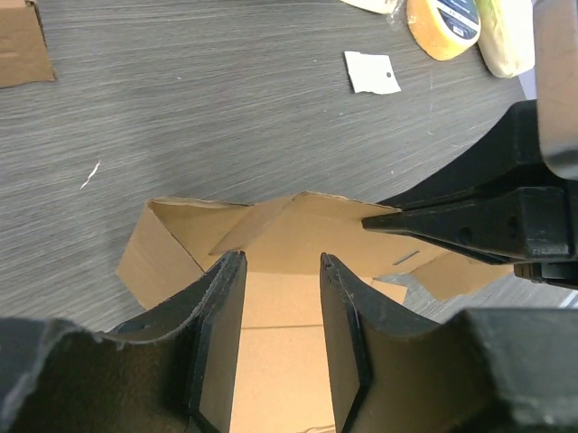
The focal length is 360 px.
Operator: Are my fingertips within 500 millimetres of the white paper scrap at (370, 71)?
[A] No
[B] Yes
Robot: [B] Yes
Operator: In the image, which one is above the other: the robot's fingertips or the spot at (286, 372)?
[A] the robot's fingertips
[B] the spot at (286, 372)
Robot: [A] the robot's fingertips
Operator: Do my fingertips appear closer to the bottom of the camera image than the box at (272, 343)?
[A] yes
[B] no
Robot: [B] no
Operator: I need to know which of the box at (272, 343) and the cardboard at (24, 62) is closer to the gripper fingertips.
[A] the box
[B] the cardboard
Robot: [A] the box
